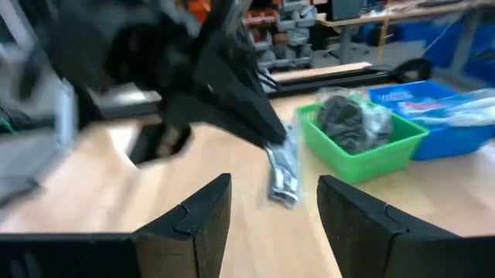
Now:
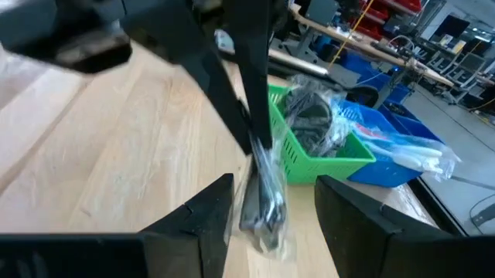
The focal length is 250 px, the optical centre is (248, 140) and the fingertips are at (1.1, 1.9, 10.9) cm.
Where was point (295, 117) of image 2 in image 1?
[332, 126]
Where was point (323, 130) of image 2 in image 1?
[359, 126]
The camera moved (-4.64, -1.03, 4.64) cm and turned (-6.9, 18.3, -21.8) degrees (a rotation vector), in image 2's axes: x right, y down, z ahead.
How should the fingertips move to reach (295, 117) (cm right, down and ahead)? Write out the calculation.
In image 1: (332, 126)
Lens distortion: small
Corrected for the turn = (332, 126) rotated by (6.9, -18.3, 21.8) degrees = (256, 114)
Parallax in x = 256 - 295 = -39 px
Pixels from centre = 256 - 248 = 8 px
Depth = (focal length * move right - pixels from centre * move ahead) / parallax = (250 * (-4.64) - 8 * 4.64) / (-39) = (-1160 - 37.12) / (-39) = -1197.12 / (-39) = 30.7 cm
Right of the camera = (x - centre x) * depth / focal length = (295 - 248) * 30.7 / 250 = 5.8 cm
Down from the camera = (y - centre y) * depth / focal length = (117 - 140) * 30.7 / 250 = -2.8 cm
Offset = (right, down, depth) - fingertips = (5.8, -2.8, 30.7) - (1.1, 1.9, 10.9) = (4.7, -4.7, 19.8) cm
If I closed now, would that point be between the fingertips? no
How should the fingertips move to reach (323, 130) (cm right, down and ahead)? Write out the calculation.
In image 1: (359, 126)
Lens distortion: small
Corrected for the turn = (359, 126) rotated by (6.9, -18.3, 21.8) degrees = (278, 123)
Parallax in x = 278 - 323 = -45 px
Pixels from centre = 278 - 248 = 30 px
Depth = (focal length * move right - pixels from centre * move ahead) / parallax = (250 * (-4.64) - 30 * 4.64) / (-45) = (-1160 - 139.2) / (-45) = -1299.2 / (-45) = 28.9 cm
Right of the camera = (x - centre x) * depth / focal length = (323 - 248) * 28.9 / 250 = 8.7 cm
Down from the camera = (y - centre y) * depth / focal length = (130 - 140) * 28.9 / 250 = -1.2 cm
Offset = (right, down, depth) - fingertips = (8.7, -1.2, 28.9) - (1.1, 1.9, 10.9) = (7.6, -3.1, 18.0) cm
If I closed now, would that point be between the fingertips? no
